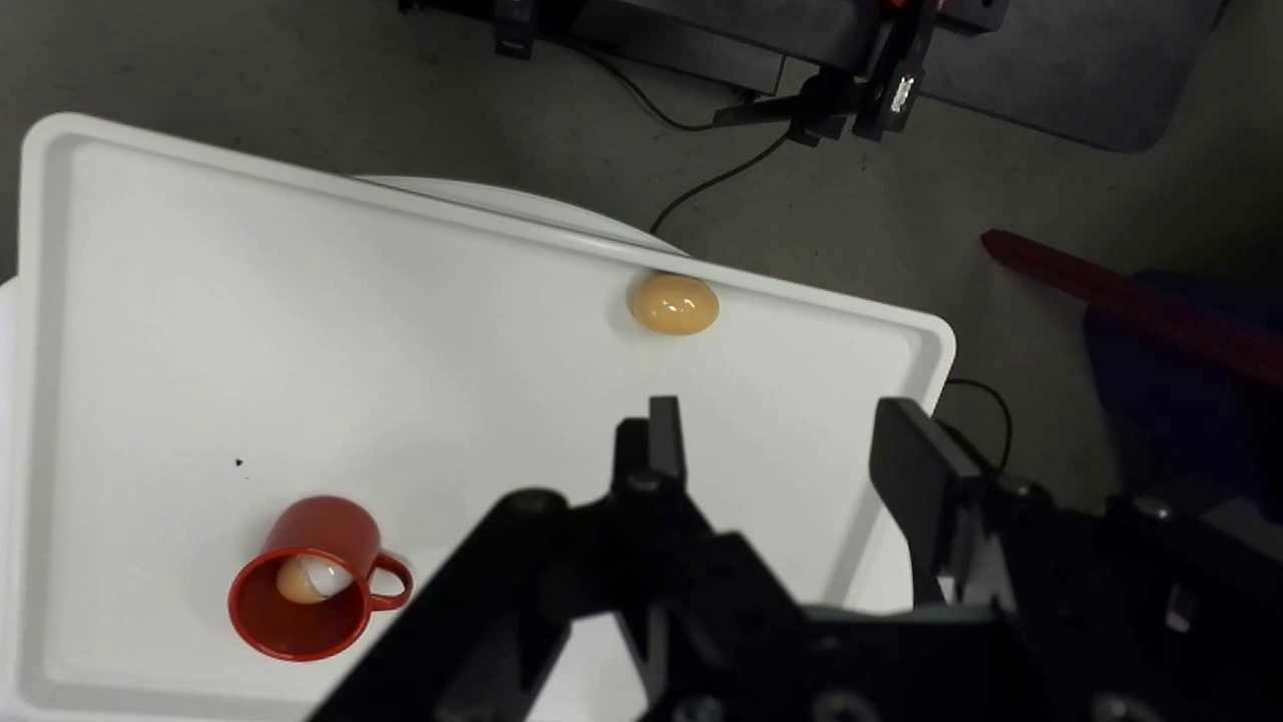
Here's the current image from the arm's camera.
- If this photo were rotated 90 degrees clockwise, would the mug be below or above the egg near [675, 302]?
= above
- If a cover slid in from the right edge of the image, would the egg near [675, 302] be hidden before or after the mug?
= before
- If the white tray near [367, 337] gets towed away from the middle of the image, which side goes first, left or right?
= left
